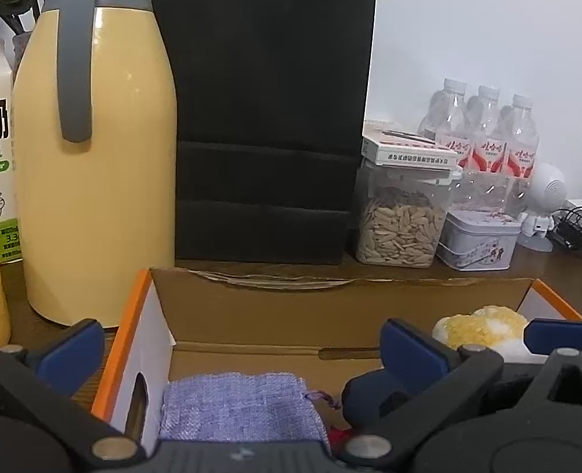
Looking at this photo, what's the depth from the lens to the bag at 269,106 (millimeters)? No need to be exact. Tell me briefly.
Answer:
That's 428 mm.
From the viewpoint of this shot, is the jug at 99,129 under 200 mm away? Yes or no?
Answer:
no
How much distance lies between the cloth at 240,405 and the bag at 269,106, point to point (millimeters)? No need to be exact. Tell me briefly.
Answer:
The distance is about 297 mm.
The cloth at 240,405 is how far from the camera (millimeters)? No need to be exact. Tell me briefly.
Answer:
The depth is 243 mm.
